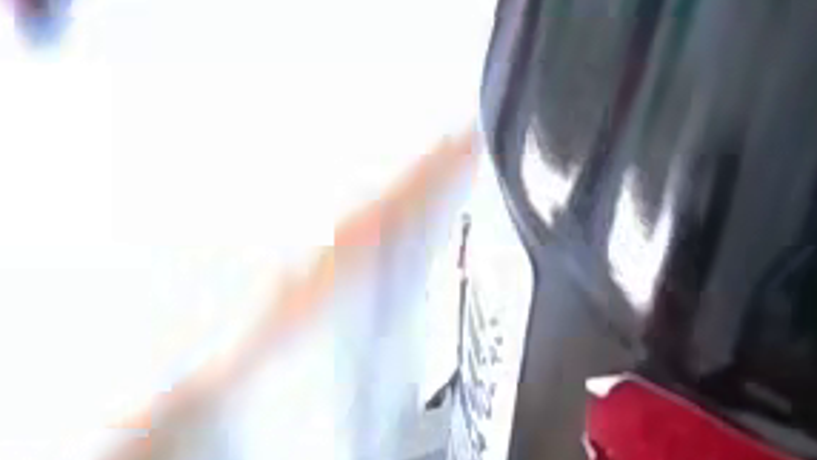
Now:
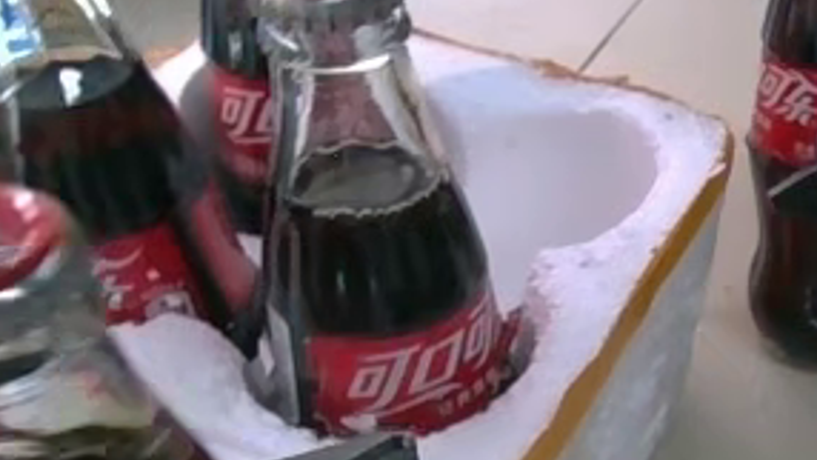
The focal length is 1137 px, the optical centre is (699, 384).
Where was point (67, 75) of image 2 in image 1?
out of view
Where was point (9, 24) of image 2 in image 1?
out of view
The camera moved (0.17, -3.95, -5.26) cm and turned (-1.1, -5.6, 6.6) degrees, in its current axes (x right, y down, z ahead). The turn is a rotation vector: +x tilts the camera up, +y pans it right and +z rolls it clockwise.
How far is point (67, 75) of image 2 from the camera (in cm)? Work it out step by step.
Same point in image 1: out of view, so can't triangulate
Depth by eye ≈ 23.8 cm
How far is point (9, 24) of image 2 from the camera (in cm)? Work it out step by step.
Same point in image 1: out of view, so can't triangulate
Depth by eye ≈ 22.7 cm
